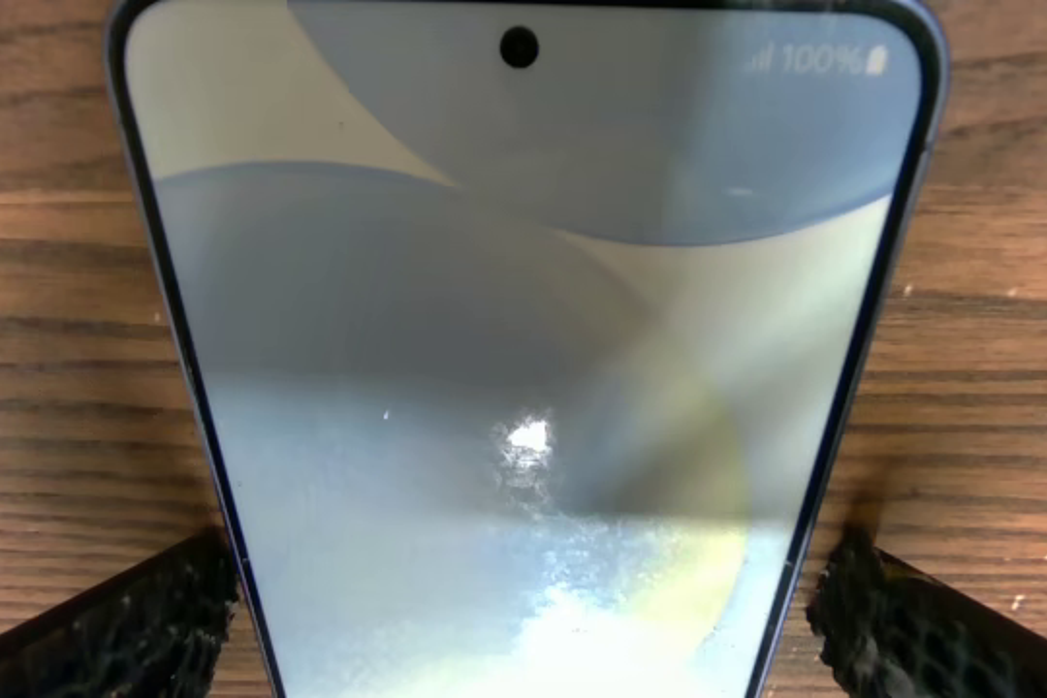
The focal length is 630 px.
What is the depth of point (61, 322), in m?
0.077
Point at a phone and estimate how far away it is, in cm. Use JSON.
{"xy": [518, 390], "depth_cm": 7.6}
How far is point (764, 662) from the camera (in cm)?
10.2
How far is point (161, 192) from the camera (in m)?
0.067
